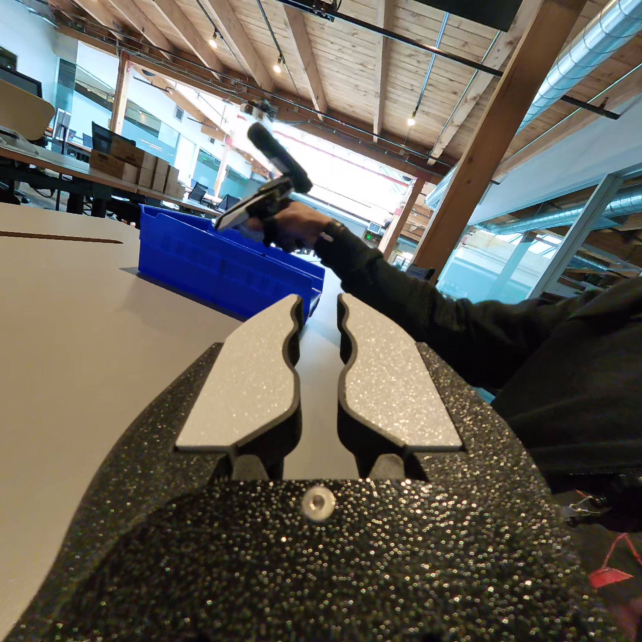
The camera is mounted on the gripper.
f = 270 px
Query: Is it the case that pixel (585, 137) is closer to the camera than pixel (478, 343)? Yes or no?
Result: no
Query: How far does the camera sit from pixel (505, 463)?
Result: approximately 0.06 metres
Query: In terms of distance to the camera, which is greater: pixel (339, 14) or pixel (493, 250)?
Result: pixel (493, 250)
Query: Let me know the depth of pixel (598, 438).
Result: approximately 0.24 metres
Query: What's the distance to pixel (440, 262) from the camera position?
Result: approximately 1.65 metres
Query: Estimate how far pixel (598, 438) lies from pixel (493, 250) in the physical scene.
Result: approximately 5.27 metres
